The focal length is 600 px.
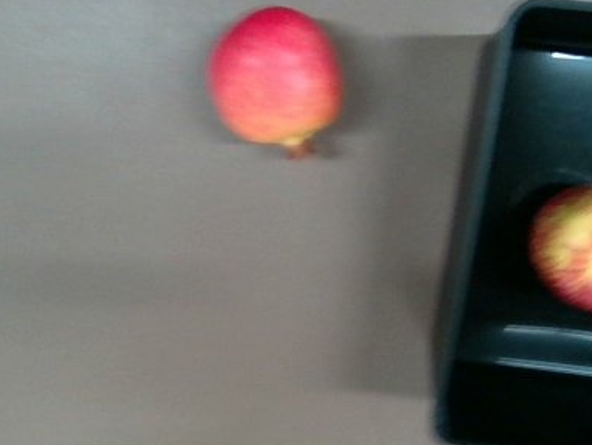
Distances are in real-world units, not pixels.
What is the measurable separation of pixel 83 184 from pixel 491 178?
0.283 m

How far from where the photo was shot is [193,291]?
443 millimetres

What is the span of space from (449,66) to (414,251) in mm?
124

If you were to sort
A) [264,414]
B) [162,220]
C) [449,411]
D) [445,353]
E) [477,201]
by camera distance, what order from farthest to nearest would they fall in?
[264,414]
[162,220]
[449,411]
[445,353]
[477,201]

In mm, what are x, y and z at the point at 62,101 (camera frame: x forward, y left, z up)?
(420, 159, 82)

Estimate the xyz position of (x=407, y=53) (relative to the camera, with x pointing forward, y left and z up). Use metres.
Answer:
(0.388, -0.071, 0.107)

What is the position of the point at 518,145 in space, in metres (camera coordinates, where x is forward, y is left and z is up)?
(0.394, -0.145, 0.050)

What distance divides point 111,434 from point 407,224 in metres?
0.292

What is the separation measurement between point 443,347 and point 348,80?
0.592 feet

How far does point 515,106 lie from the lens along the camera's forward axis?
1.274ft

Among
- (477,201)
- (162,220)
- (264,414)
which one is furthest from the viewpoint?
(264,414)

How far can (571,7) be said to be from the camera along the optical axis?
28.2 cm

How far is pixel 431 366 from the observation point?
0.437m

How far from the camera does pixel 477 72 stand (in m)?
0.386

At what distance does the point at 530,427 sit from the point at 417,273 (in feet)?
0.408

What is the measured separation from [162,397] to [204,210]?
0.514 ft

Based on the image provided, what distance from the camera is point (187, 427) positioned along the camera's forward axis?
0.472m

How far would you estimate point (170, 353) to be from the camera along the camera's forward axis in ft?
1.502

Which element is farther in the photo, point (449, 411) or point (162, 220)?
point (162, 220)

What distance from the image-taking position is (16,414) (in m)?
0.487

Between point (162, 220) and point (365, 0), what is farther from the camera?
point (162, 220)

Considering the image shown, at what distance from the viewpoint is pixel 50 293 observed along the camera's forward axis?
457 millimetres

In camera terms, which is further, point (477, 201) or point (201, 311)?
point (201, 311)
